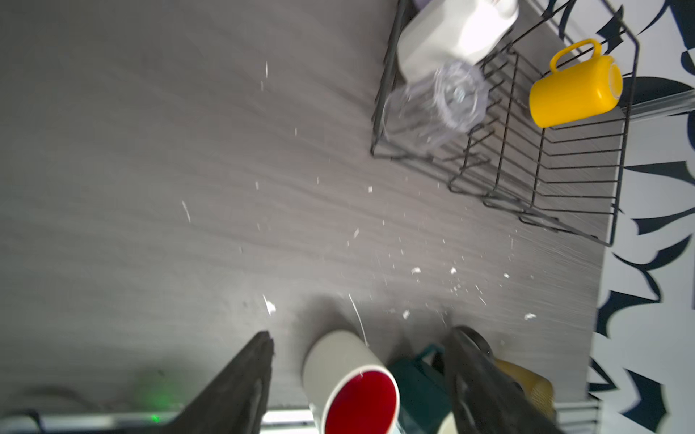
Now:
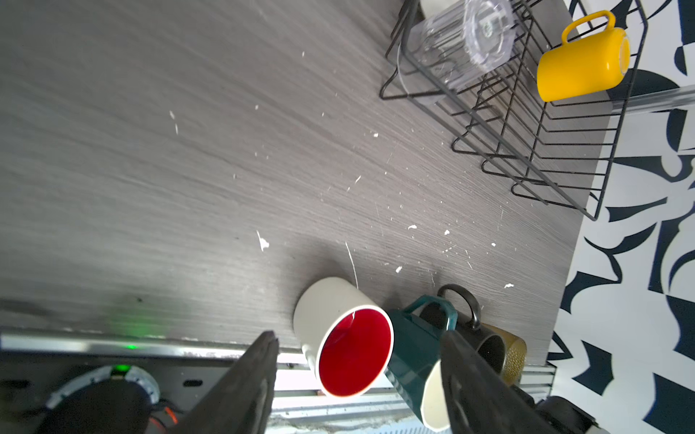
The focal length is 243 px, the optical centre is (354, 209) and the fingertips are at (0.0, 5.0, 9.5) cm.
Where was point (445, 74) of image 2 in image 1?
[427, 133]
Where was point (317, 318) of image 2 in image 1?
[325, 374]
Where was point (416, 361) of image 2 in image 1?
[425, 418]
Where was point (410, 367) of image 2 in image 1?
[419, 425]
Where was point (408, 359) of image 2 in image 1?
[417, 417]
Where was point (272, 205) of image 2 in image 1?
[276, 270]
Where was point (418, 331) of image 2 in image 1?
[427, 383]
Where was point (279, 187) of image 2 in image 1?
[282, 252]
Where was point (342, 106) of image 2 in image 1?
[335, 169]
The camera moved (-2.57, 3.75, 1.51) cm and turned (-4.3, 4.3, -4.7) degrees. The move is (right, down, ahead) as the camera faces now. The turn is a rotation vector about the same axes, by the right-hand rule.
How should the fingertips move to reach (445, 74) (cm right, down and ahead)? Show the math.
Match in image 1: (427, 133)
Lens distortion: small, but non-square pixels can throw off triangulation
Estimated depth ≈ 23.6 cm
Right of the camera ≈ 8.9 cm
Down from the camera ≈ -12.2 cm
Offset = (right, down, depth) - fingertips = (8.9, -12.2, 23.6) - (0.0, 5.0, 9.5) = (8.9, -17.2, 14.1) cm
Between the fingers? no
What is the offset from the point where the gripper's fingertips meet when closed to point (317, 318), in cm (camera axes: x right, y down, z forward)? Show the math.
Match in image 1: (325, 374)
Lens distortion: small, but non-square pixels can throw off triangulation
Estimated depth ≈ 23.1 cm
Right of the camera ≈ -3.5 cm
Down from the camera ≈ 9.8 cm
Offset = (right, down, depth) - fingertips = (-3.5, 9.8, 23.1) - (0.0, 5.0, 9.5) = (-3.5, 4.8, 13.6) cm
Between the fingers? no
